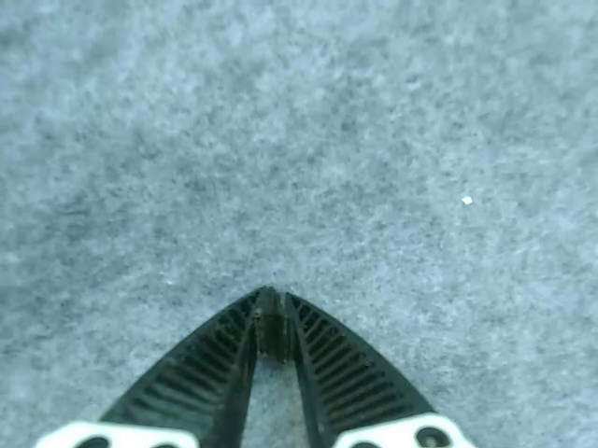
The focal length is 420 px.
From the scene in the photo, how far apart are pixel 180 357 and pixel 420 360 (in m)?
0.069

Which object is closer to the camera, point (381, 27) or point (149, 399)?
point (149, 399)

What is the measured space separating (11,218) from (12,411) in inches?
2.37

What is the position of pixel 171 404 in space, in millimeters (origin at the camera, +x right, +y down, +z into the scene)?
(-26, 34, 81)

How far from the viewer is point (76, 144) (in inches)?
4.41

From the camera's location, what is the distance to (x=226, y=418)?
3.12 inches

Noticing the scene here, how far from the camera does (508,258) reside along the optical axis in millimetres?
119

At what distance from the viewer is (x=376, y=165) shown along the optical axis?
113mm

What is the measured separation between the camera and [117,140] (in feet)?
0.367

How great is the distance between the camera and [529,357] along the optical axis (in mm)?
124

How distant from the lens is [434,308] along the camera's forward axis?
0.121 metres

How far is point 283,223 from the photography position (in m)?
0.117

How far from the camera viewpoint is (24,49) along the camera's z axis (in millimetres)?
109

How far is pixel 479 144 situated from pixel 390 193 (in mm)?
27

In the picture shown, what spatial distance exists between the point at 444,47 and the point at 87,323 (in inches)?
4.89

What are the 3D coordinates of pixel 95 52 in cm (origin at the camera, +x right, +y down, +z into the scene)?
(-5.5, -4.4, 10.9)

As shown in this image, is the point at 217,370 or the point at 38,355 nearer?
the point at 217,370

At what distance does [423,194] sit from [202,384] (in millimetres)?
73

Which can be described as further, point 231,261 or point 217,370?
point 231,261

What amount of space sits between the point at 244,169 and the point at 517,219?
0.250 feet

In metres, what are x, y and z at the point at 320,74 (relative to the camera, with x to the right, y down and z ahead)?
(0.003, -0.038, 0.107)
